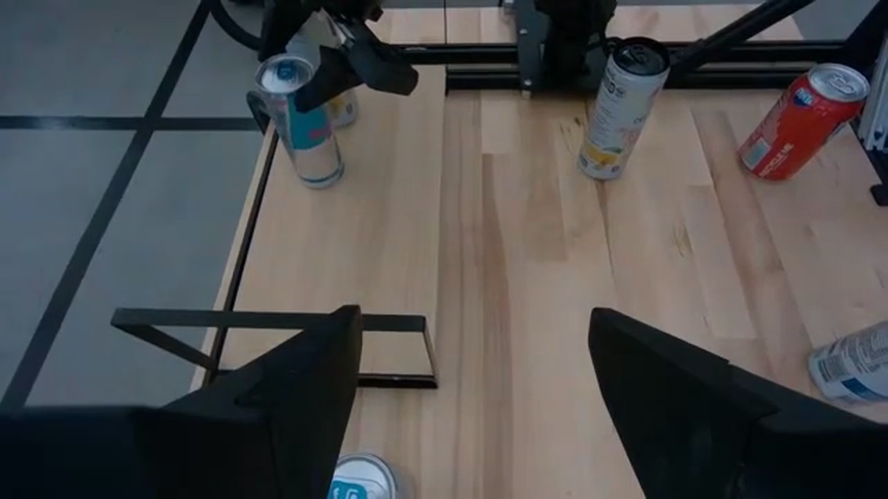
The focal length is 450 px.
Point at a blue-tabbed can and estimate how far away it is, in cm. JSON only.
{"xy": [285, 74], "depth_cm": 39.3}
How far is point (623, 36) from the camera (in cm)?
67.0
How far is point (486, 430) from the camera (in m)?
0.409
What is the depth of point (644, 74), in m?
0.411
